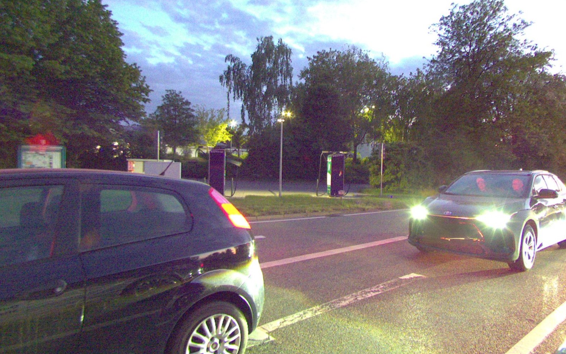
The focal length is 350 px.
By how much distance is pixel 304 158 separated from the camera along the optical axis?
118 feet

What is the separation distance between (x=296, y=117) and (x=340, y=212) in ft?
82.7

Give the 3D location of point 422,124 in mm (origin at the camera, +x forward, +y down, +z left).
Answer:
(53283, -7653, -21223)

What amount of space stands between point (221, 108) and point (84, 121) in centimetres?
5199

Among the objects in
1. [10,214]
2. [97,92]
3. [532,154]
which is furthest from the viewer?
[532,154]

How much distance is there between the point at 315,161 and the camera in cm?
3641

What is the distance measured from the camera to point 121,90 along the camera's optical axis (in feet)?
66.7

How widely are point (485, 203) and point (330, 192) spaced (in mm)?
12746

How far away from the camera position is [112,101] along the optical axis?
2054cm

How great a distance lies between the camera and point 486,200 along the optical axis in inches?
232

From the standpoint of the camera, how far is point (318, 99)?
124ft

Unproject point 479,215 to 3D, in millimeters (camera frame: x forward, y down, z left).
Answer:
(5415, 577, -3042)

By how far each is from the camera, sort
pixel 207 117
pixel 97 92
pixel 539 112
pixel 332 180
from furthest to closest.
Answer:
pixel 207 117
pixel 539 112
pixel 97 92
pixel 332 180

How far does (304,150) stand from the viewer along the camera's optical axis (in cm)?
3598

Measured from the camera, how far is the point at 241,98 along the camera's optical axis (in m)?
35.0

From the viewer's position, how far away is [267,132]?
3406cm

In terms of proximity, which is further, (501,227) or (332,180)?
(332,180)

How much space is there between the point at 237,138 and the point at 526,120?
3844 centimetres

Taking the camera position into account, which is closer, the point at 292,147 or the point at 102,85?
the point at 102,85

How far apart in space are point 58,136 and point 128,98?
14.3ft

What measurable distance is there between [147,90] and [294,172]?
1679 cm

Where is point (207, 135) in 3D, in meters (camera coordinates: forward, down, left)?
(69.83, -7.97, 14.90)

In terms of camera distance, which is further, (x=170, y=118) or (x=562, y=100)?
(x=170, y=118)
